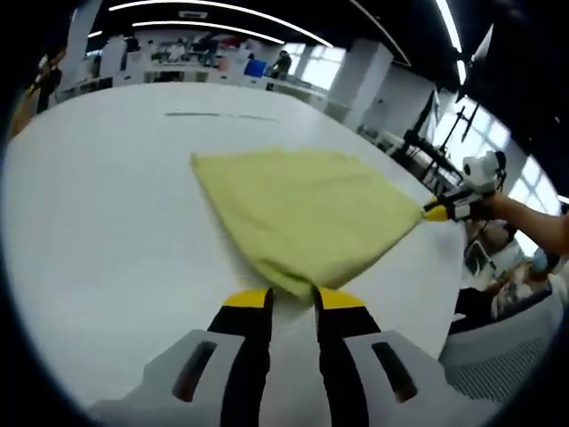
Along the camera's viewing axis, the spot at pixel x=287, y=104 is 0.74 m out.
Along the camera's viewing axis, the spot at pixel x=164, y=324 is 0.08 m out.
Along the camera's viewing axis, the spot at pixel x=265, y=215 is 0.18 m out.
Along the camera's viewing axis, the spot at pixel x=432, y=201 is 0.31 m out.
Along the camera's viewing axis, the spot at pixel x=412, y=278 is 0.19 m out.
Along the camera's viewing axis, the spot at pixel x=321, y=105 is 2.80 m out.
